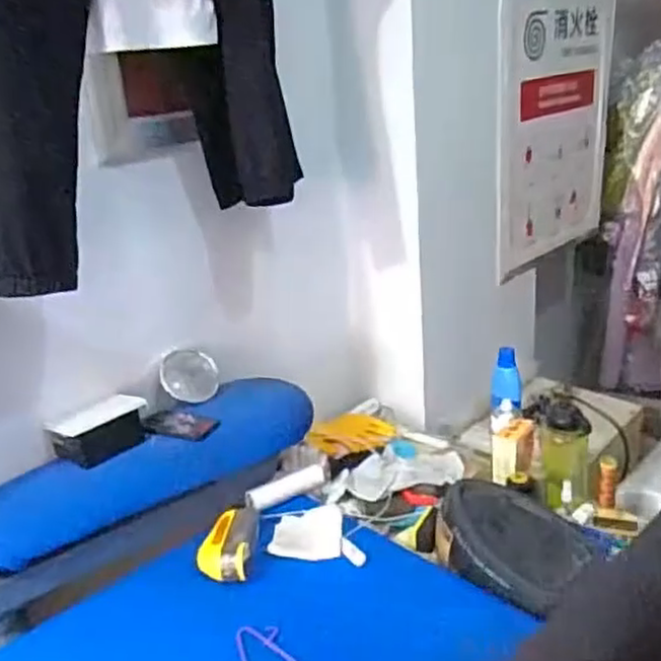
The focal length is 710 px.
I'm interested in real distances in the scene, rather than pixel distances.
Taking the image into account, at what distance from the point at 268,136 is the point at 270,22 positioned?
191mm

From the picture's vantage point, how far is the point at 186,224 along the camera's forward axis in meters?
1.421

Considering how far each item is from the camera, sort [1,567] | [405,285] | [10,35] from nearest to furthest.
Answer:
[10,35]
[1,567]
[405,285]

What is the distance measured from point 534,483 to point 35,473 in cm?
91.7

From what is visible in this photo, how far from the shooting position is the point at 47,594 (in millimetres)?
1171

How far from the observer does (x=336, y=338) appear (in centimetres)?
184.3

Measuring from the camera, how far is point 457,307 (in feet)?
7.367

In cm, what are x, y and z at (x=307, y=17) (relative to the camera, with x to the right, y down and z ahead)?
(-5.2, -71.5, 161.8)

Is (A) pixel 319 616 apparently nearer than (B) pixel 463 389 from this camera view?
Yes

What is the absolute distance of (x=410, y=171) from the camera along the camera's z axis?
1604 mm

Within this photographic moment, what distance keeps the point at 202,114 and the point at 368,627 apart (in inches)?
36.41

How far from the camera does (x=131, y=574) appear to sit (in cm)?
125.0

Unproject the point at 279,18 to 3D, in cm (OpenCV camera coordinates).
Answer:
(-11.8, -72.0, 163.5)

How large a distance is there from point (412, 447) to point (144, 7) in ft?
3.454

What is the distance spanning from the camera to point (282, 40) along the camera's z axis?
5.460 feet

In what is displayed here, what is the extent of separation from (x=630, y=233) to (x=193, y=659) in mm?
2057

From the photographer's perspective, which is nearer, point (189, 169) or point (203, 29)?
point (203, 29)

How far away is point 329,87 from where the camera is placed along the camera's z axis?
1648 mm

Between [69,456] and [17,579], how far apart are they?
20.7cm

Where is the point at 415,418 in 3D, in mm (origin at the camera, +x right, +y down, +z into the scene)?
(214, 221, 1786)

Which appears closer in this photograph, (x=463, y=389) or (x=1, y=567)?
(x=1, y=567)

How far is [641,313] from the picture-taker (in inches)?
97.60

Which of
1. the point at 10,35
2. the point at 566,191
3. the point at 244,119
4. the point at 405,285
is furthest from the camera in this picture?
the point at 566,191
